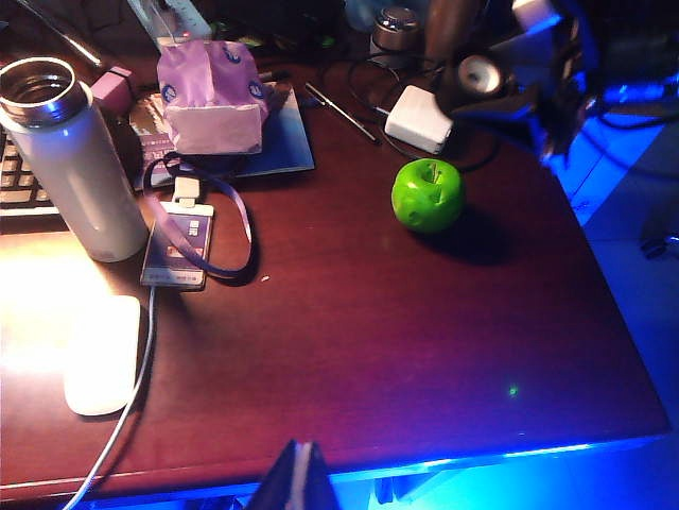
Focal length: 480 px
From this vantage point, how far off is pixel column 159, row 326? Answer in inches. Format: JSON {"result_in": 18.4}
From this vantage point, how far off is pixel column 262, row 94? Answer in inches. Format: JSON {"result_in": 23.2}
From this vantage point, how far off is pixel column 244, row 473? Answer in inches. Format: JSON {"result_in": 16.0}
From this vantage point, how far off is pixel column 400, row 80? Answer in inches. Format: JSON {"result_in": 27.7}
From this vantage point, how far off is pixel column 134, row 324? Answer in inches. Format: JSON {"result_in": 17.9}
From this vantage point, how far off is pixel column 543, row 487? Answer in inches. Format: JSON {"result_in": 46.1}
